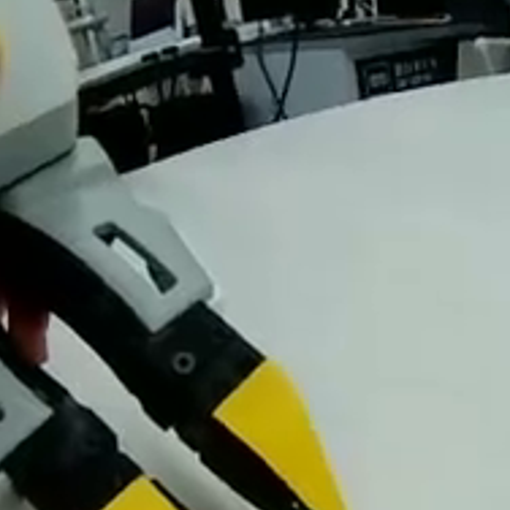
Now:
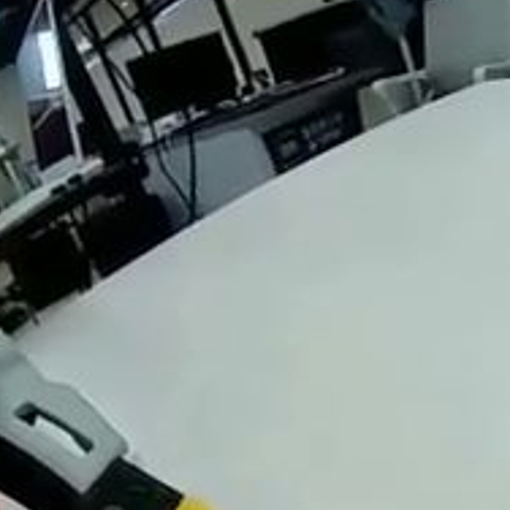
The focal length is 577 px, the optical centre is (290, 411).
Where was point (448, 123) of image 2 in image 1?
out of view
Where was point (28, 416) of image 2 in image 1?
[107, 236]
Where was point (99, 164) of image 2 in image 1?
[196, 42]
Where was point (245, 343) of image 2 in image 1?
[322, 241]
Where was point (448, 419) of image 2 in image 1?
out of view
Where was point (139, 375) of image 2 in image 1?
[202, 249]
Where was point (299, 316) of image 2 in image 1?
[384, 228]
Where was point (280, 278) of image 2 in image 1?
[367, 189]
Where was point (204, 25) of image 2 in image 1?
out of view
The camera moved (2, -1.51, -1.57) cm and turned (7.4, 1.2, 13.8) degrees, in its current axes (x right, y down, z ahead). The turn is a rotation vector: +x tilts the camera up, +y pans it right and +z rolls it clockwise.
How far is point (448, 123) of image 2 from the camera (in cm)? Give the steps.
Match in image 1: out of view, so can't triangulate
Depth by eye: about 69.2 cm
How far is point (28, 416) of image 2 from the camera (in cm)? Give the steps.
Match in image 1: (107, 236)
Lens distortion: too large to triangulate
Depth by eye: about 15.2 cm
